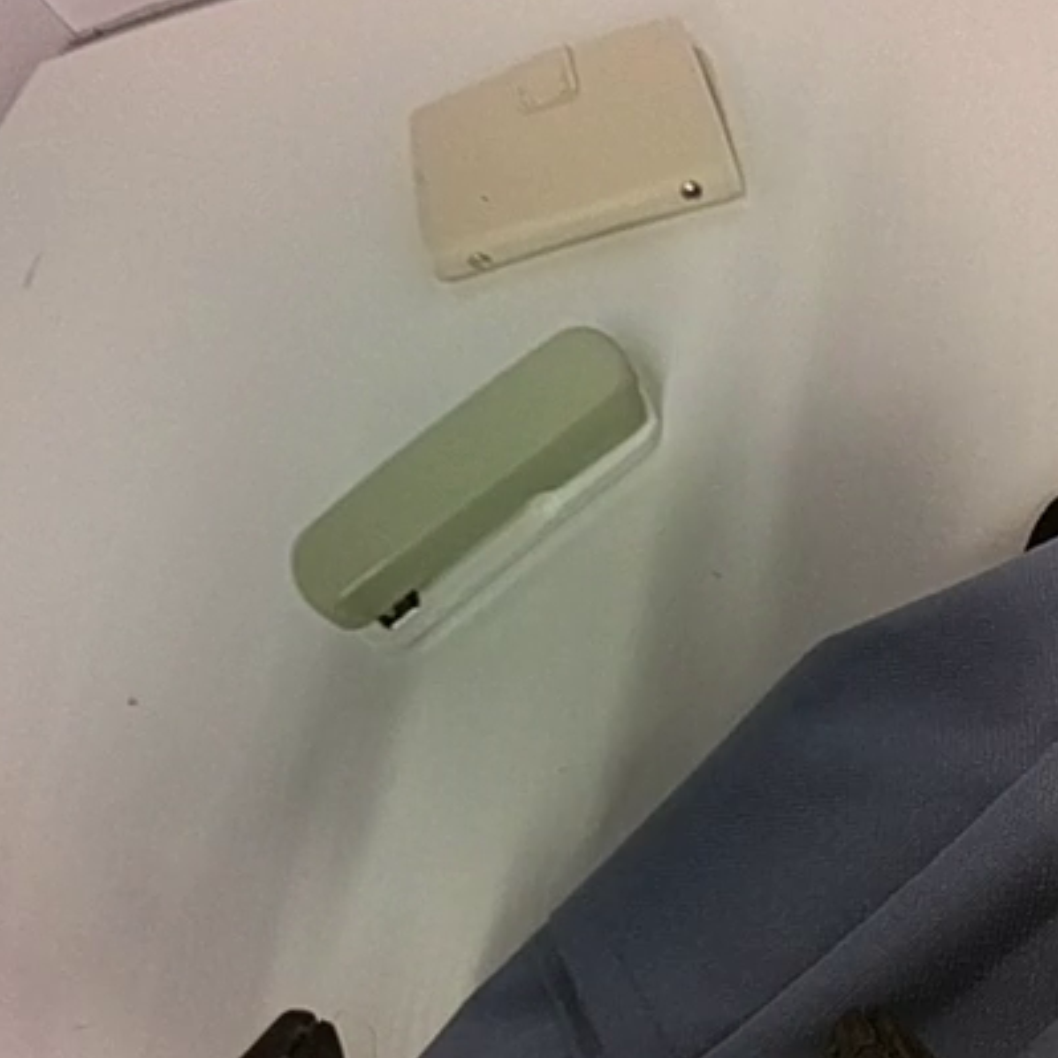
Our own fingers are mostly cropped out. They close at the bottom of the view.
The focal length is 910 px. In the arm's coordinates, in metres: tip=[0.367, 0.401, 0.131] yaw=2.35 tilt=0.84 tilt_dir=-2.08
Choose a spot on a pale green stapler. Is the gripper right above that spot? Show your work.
Pale green stapler: pixel (473, 481)
Where the gripper would land: (756, 965)
Error right in the image ≈ -0.060 m
Error up in the image ≈ 0.118 m
Image right, in the arm's axes = (cos(yaw), sin(yaw)) = (cos(2.35), sin(2.35)) = (-0.703, 0.711)
Image up, in the arm's axes = (-sin(yaw), cos(yaw)) = (-0.711, -0.703)
Move = error right * image right + error up * image up = -0.060 * (-0.703, 0.711) + 0.118 * (-0.711, -0.703) = (-0.042, -0.126) m
Goal = tip + move = (0.367, 0.401) + (-0.042, -0.126) = (0.325, 0.275) m
Length of the move = sqrt((-0.042)^2 + (-0.126)^2) = 0.133 m
Lined up (within 0.02 m)? 0.133 >= 0.02, so no
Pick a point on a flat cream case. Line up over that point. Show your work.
Flat cream case: pixel (571, 147)
Where the gripper would land: (756, 965)
Error right in the image ≈ -0.040 m
Error up in the image ≈ 0.245 m
Image right, in the arm's axes = (cos(yaw), sin(yaw)) = (cos(2.35), sin(2.35)) = (-0.703, 0.711)
Image up, in the arm's axes = (-sin(yaw), cos(yaw)) = (-0.711, -0.703)
Move = error right * image right + error up * image up = -0.040 * (-0.703, 0.711) + 0.245 * (-0.711, -0.703) = (-0.146, -0.201) m
Goal = tip + move = (0.367, 0.401) + (-0.146, -0.201) = (0.221, 0.200) m
Length of the move = sqrt((-0.146)^2 + (-0.201)^2) = 0.248 m
Already lined up (within 0.02 m)? 0.248 >= 0.02, so no
